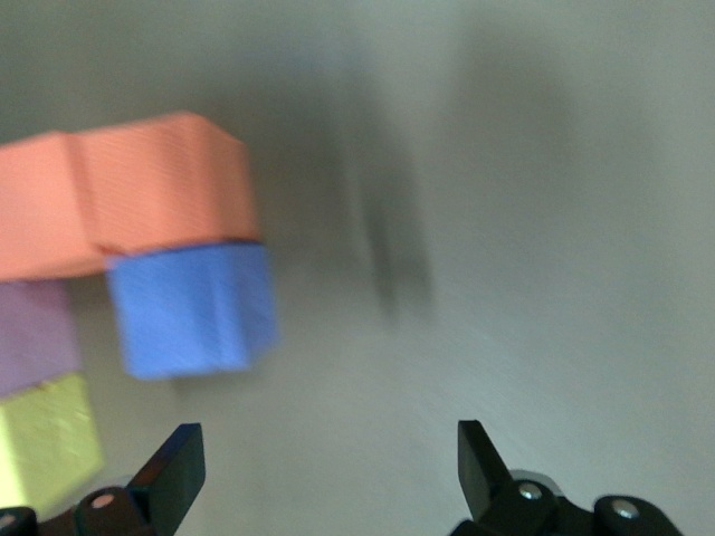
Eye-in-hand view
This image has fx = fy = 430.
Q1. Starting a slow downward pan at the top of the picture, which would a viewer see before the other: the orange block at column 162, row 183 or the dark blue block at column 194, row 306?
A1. The orange block

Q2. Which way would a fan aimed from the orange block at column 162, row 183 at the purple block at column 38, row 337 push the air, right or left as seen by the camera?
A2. Left

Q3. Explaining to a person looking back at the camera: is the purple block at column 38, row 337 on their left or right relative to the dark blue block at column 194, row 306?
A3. Right

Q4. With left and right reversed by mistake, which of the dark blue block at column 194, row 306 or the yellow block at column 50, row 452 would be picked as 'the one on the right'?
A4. The yellow block

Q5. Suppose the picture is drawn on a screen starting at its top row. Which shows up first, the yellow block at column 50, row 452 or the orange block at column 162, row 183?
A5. The orange block

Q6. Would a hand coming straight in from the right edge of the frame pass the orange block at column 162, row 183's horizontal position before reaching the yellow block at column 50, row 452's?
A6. Yes

